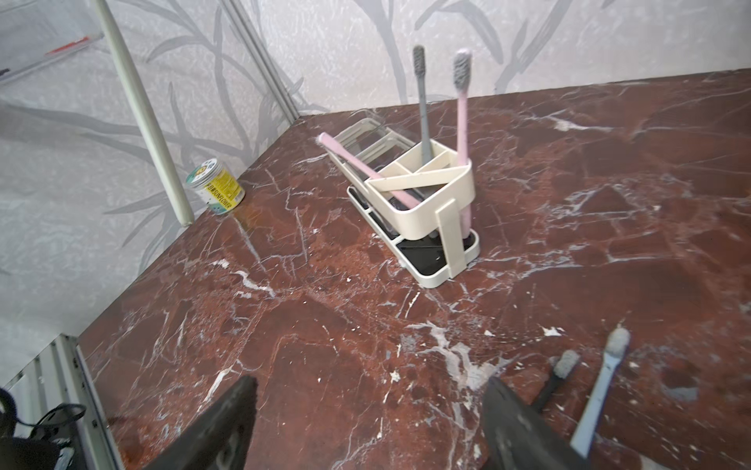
fingertips → the grey brush at (422, 101) = 0.234 metres
wrist image vertical delta from the gripper's centerline to the cream toothbrush holder at (455, 195) = up 0.016 metres
the cream toothbrush holder at (455, 195) left-right relation to gripper = right
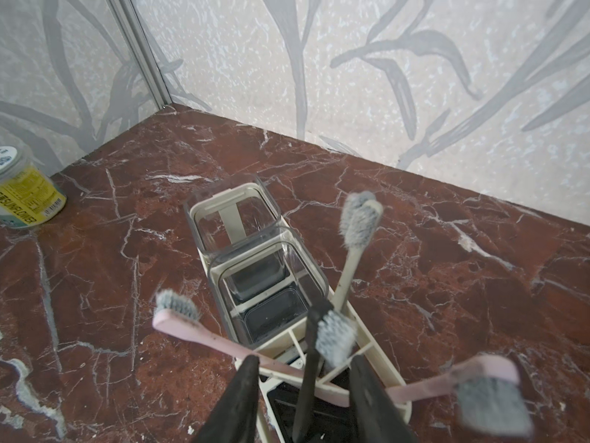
fingertips → the cream-white toothbrush holder at (224, 202) = 0.204 metres
wrist image vertical delta from the gripper's centerline to the cream toothbrush at (353, 264) = up 0.010 metres
the cream toothbrush at (353, 264) left-right relation to gripper = right
